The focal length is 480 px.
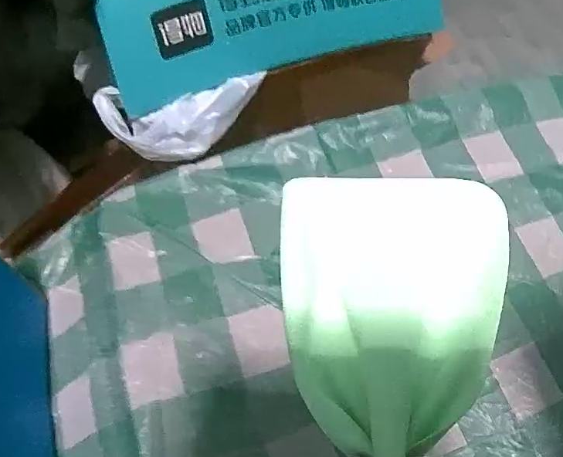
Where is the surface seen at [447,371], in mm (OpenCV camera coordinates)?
(43, 37, 114)

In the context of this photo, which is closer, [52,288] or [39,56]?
[52,288]

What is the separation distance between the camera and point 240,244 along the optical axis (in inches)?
10.52

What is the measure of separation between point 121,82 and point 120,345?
29.3 cm

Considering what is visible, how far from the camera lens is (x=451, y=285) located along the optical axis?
0.13m

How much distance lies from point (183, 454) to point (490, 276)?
0.507 feet

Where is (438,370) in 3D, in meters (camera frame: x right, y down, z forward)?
(0.041, 0.037, 0.115)

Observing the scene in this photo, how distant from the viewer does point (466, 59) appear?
3.183ft

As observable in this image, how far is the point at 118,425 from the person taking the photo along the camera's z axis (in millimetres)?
208

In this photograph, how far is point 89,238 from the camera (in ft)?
0.92

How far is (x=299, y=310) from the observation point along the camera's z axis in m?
0.14

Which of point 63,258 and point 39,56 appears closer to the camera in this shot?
point 63,258

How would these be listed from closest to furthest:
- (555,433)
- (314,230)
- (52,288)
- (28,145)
(314,230), (555,433), (52,288), (28,145)

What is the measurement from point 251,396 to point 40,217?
2.036 feet

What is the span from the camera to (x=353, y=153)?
289 mm

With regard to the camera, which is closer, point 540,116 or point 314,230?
point 314,230

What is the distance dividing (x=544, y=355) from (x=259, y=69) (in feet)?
1.22

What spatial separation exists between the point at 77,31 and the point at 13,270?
0.883 feet

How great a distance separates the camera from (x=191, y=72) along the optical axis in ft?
1.45

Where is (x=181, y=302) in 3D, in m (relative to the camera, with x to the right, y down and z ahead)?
(-0.054, 0.037, 0.247)

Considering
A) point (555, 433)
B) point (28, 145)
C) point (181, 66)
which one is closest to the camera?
point (555, 433)

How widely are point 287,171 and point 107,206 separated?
0.374 ft

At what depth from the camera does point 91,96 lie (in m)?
0.58
